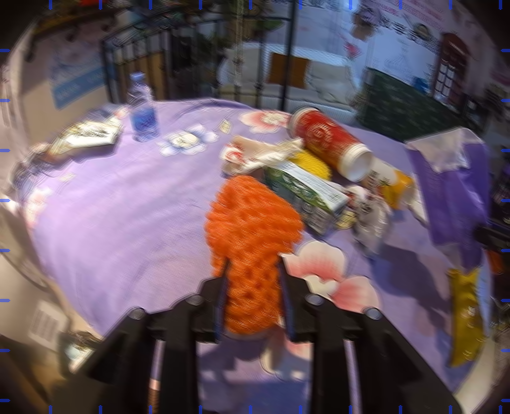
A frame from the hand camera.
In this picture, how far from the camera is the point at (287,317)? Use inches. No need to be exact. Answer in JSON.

{"answer_in": 3}

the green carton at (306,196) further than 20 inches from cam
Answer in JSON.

{"answer": false}

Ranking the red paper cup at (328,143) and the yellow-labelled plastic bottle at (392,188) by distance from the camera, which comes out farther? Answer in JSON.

{"answer": "red paper cup"}

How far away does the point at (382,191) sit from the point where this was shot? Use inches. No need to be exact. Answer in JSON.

{"answer_in": 10}

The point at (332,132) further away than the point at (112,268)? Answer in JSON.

{"answer": true}

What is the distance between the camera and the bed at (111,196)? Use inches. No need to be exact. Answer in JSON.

{"answer_in": 10}

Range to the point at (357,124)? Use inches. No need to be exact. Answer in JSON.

{"answer_in": 72}

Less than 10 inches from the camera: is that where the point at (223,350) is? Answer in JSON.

{"answer": true}

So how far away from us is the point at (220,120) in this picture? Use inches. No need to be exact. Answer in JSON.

{"answer_in": 18}

